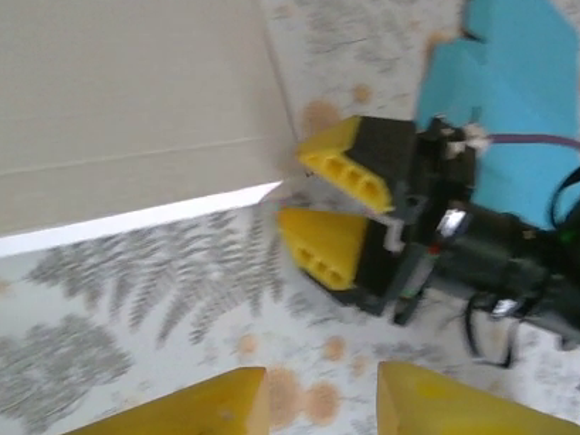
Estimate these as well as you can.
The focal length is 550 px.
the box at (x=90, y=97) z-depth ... 28.1 cm.
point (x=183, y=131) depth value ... 31.0 cm.
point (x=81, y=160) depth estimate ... 27.5 cm.
